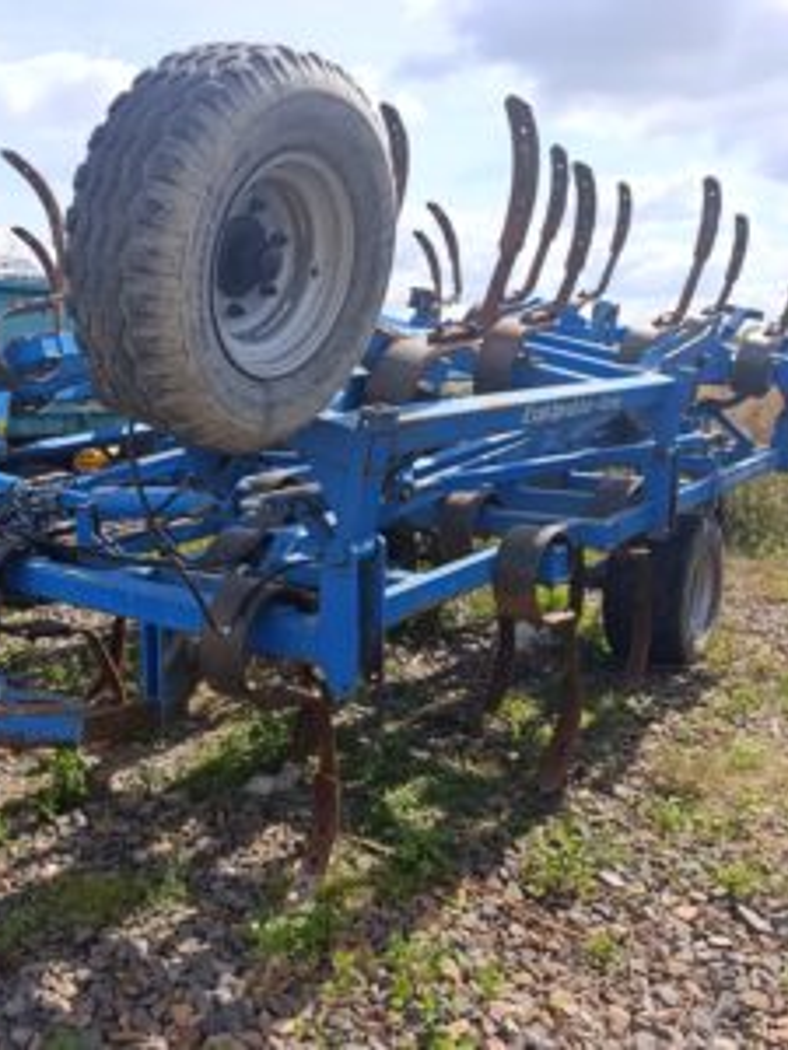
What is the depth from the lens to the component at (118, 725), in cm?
247.0
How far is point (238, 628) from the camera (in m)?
2.343
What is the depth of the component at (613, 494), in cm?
450.0
